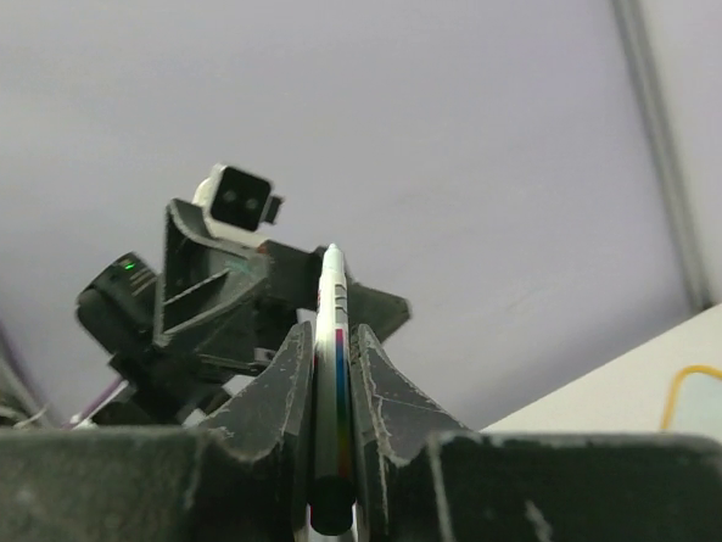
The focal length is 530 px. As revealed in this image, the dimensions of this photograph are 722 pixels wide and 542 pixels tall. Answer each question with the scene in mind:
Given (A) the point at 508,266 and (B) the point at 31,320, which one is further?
(A) the point at 508,266

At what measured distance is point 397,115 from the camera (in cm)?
74.4

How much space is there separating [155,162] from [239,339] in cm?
46.7

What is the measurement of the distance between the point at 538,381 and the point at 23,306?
0.80m

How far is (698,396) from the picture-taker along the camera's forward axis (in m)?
0.43

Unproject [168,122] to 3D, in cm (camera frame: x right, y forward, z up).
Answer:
(-25.2, 67.8, 19.4)

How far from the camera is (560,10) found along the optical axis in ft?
2.49

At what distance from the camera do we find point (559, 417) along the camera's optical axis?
2.634ft

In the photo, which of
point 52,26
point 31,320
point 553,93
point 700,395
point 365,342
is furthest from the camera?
point 553,93

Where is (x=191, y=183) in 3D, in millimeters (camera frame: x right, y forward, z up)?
(-229, 702, 118)

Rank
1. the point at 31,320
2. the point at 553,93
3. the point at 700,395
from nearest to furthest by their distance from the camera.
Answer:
the point at 700,395 < the point at 31,320 < the point at 553,93

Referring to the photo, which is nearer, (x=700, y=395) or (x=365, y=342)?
(x=365, y=342)

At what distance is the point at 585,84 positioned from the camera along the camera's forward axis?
0.80 metres

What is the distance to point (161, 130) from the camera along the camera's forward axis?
2.223ft

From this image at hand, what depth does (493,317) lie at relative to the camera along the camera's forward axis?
85.8cm

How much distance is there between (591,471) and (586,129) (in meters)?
0.88

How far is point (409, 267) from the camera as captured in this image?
80.5cm

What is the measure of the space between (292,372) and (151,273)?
31.7cm

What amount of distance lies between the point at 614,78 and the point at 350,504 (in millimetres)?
871

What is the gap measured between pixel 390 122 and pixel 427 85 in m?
0.07

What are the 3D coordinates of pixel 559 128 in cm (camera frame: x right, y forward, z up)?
(29.8, 80.3, 21.5)

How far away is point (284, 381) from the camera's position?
0.10 metres

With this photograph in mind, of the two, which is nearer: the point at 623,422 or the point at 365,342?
the point at 365,342
